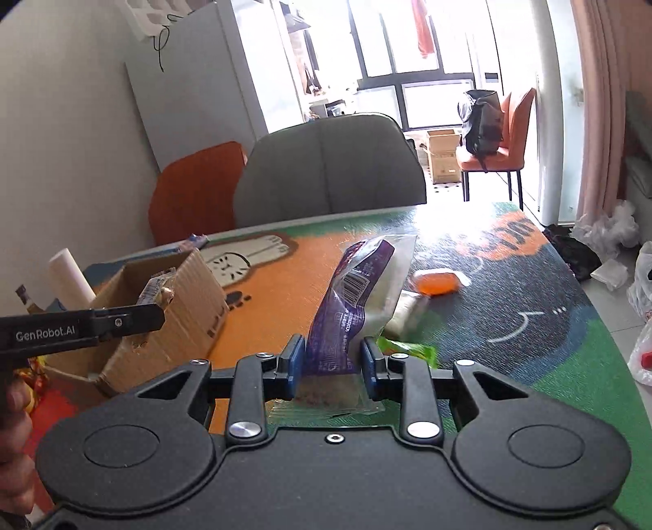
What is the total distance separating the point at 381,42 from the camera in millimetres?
2428

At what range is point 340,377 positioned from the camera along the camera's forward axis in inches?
4.84

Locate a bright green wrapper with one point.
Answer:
(407, 350)

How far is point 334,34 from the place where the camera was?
244.0 centimetres

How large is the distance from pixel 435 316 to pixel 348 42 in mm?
3213

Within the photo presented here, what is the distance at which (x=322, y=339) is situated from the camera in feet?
0.426

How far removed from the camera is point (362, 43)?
8.079 feet

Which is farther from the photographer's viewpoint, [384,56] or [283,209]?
[384,56]

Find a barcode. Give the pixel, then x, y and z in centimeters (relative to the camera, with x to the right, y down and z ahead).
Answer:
(359, 294), at (1.1, 1.1, 14.0)

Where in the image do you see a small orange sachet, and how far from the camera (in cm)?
(438, 281), 32.9 cm

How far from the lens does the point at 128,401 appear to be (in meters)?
0.057

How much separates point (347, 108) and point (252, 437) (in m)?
2.460

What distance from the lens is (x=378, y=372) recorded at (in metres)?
0.098

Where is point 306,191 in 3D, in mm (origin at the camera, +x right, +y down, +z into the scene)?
(-74, -201, 761)

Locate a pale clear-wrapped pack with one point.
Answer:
(407, 312)

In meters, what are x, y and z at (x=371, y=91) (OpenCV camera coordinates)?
(0.370, -1.844, 2.763)

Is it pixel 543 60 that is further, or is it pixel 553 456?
pixel 543 60

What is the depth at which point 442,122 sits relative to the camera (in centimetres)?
282.4

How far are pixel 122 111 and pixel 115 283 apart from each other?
3.266ft

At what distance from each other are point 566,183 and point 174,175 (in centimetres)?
205.4

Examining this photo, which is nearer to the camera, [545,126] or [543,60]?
[543,60]
